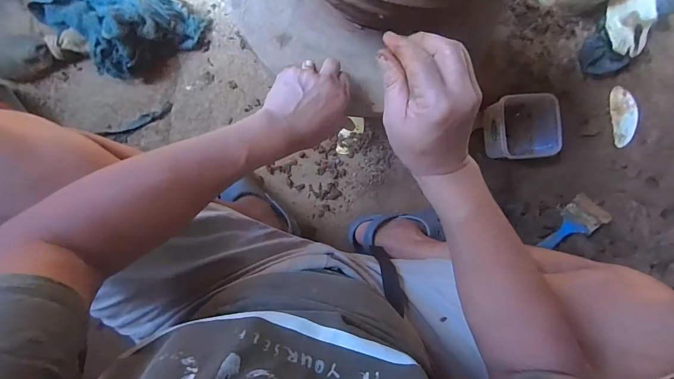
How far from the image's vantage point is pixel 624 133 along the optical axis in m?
0.823

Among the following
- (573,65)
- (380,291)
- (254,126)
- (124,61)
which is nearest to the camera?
(254,126)

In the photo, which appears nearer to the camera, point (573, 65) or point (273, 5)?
point (273, 5)

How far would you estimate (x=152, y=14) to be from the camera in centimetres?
66.6

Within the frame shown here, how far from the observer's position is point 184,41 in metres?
0.711

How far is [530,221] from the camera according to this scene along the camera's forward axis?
0.787 metres

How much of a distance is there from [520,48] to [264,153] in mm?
736

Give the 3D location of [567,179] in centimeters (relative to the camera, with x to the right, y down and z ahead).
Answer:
(53.0, -2.3, 80.1)

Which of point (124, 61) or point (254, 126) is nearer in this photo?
point (254, 126)

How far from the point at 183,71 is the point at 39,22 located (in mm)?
279

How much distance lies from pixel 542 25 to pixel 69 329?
98.4cm

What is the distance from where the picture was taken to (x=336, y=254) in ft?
1.665

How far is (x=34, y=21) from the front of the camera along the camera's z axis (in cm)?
69.8

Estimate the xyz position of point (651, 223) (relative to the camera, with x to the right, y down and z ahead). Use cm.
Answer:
(68.0, 7.3, 75.3)

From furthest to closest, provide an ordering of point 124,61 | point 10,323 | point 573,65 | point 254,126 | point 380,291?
1. point 573,65
2. point 124,61
3. point 380,291
4. point 254,126
5. point 10,323

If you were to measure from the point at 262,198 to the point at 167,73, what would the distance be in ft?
1.077

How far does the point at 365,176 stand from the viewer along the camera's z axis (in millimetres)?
782

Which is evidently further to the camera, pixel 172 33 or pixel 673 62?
pixel 673 62

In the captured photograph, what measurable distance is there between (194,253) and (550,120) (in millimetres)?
742

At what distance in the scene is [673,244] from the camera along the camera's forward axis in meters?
0.706

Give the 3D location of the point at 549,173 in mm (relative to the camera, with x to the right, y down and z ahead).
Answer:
(490, -38, 801)

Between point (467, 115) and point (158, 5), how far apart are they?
2.147 feet

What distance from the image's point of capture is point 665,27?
2.735 feet
